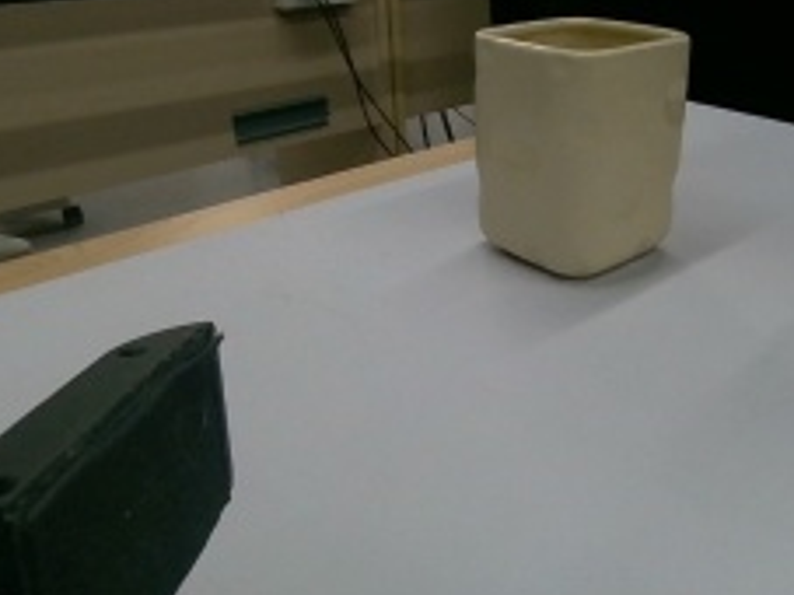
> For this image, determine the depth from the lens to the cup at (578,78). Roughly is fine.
32 cm
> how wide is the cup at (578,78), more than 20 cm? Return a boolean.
False
